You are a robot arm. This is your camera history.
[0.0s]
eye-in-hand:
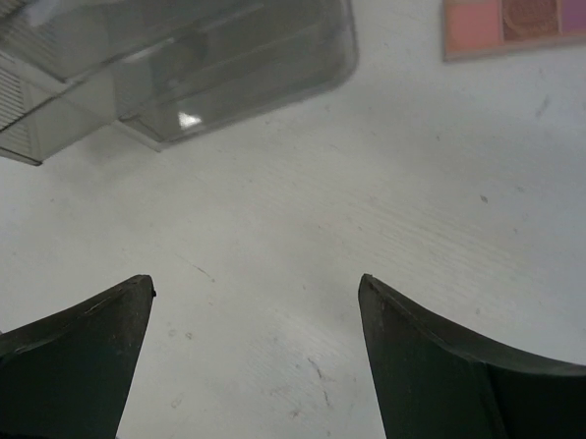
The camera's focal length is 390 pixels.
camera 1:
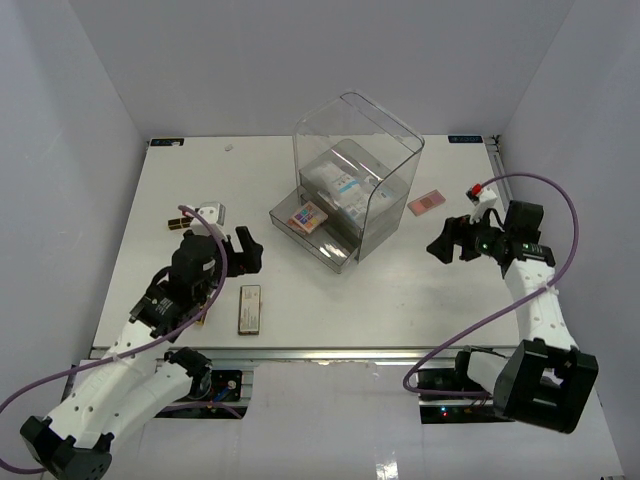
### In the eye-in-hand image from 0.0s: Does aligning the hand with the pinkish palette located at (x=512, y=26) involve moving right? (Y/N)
Y

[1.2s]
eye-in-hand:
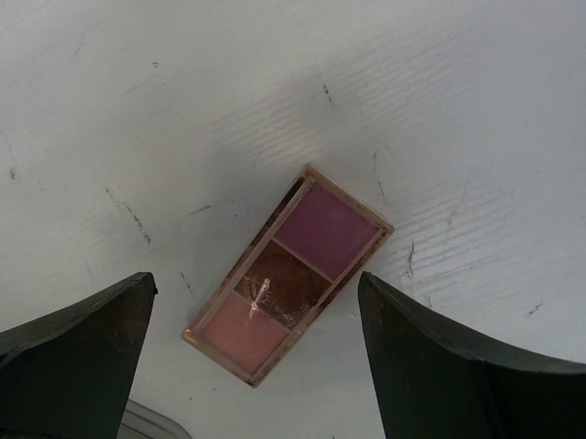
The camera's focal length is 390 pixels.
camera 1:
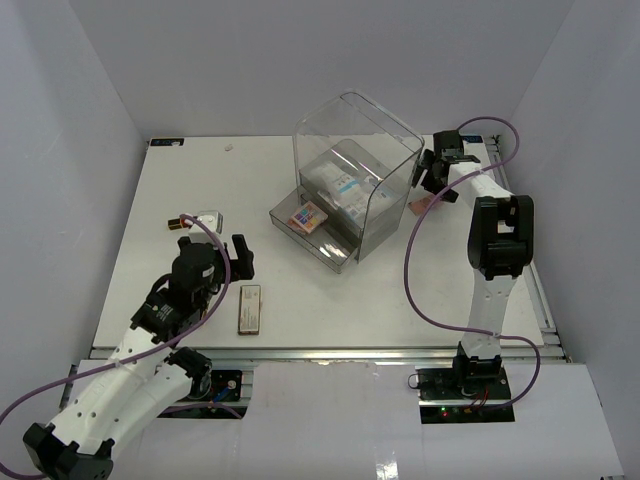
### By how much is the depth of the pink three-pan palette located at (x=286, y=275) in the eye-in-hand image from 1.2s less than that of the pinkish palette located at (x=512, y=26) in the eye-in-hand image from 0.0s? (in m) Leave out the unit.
0.072

